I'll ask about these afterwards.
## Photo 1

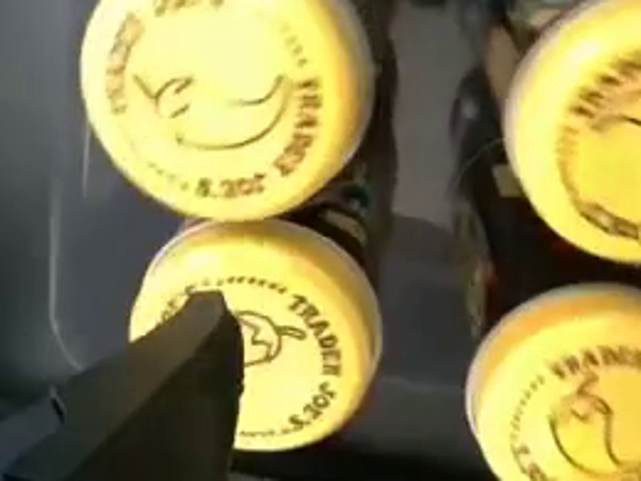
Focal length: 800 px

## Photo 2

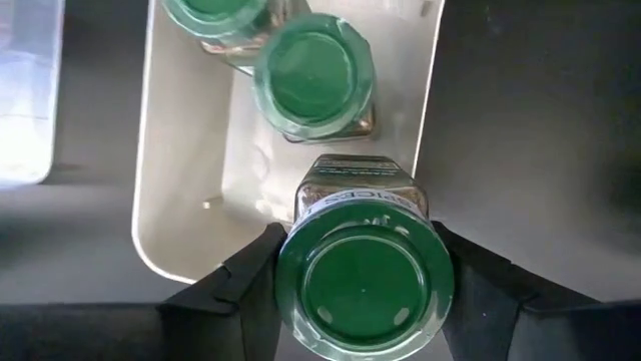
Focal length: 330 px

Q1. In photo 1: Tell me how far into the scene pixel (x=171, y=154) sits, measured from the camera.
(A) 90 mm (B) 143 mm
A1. (B) 143 mm

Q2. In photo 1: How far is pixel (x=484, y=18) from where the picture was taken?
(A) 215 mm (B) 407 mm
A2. (A) 215 mm

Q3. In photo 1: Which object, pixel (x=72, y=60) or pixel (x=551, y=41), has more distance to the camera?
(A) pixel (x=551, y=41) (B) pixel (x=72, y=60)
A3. (B) pixel (x=72, y=60)

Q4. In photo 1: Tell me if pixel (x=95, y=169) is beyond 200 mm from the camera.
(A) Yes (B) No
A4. (A) Yes

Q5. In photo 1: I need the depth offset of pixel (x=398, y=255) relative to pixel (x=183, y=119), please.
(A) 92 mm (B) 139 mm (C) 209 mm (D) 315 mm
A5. (B) 139 mm

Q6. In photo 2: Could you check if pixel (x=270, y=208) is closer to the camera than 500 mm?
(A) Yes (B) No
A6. (A) Yes

